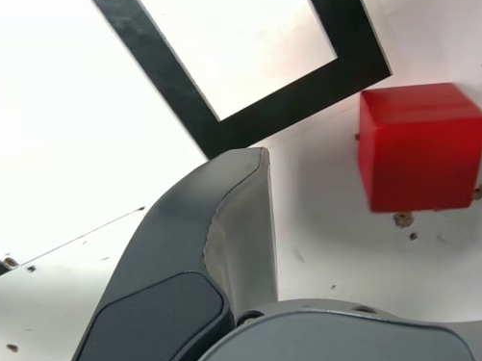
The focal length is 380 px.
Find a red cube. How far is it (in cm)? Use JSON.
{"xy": [421, 145], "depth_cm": 13.4}
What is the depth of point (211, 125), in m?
0.183
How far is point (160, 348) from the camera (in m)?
0.062
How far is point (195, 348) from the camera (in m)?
0.063
